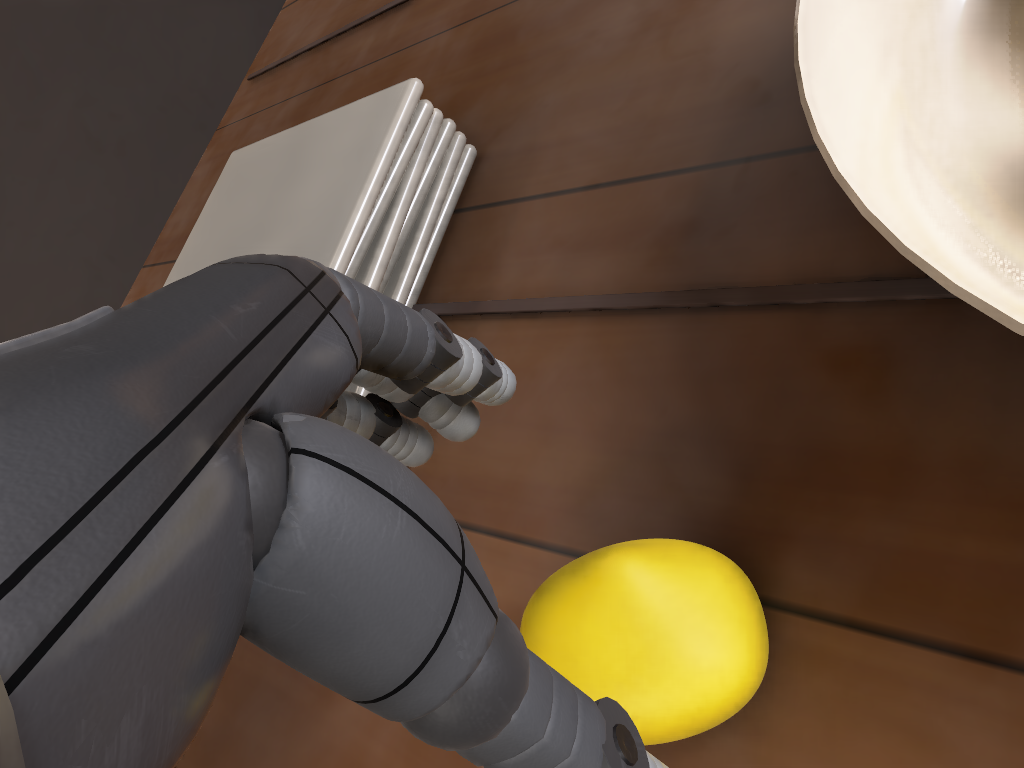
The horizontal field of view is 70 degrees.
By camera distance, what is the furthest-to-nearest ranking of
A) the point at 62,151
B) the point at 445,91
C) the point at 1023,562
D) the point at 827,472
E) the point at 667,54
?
the point at 62,151 > the point at 445,91 > the point at 667,54 > the point at 827,472 > the point at 1023,562

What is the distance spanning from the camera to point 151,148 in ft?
3.81

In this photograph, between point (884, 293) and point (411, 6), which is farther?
point (411, 6)

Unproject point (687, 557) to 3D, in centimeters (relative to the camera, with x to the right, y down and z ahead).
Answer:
(4.1, 4.0, 16.8)

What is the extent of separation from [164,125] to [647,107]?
3.686 ft

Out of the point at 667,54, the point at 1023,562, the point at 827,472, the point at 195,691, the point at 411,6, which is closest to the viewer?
the point at 195,691

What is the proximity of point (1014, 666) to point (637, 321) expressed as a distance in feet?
0.45

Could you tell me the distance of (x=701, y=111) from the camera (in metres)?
0.27

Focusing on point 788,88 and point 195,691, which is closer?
point 195,691

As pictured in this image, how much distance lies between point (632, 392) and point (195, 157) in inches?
47.11

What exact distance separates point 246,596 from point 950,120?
194 mm

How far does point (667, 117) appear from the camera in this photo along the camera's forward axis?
0.28 metres

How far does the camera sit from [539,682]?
0.10m

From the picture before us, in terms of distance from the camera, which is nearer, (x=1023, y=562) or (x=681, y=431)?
(x=1023, y=562)

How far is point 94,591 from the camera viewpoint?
53 millimetres

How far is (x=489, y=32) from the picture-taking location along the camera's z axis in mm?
398

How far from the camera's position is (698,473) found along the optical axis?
0.20m

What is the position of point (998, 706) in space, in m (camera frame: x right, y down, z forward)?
(0.095, 0.063, 0.141)

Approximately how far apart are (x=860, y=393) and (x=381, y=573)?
0.15m

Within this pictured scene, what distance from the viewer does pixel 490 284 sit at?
0.30 meters

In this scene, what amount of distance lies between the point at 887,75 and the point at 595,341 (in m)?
0.11

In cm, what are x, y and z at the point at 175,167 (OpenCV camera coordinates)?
(-55.0, -35.4, 119.0)

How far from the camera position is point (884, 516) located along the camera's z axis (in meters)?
0.17
